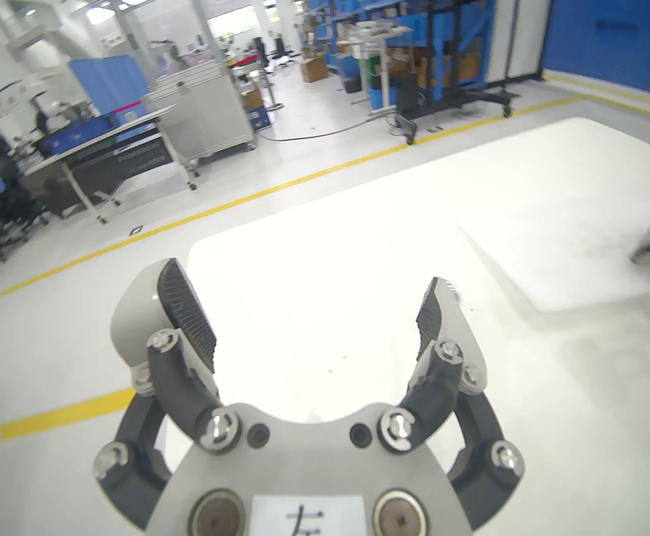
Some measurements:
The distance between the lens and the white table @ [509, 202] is 39.2 centimeters.
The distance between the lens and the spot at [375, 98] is 285.8 centimeters.
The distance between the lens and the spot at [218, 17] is 488.2 centimeters.
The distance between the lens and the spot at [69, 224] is 273.6 centimeters.
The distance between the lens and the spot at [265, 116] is 343.7 centimeters.
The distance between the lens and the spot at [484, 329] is 27.2 centimeters.
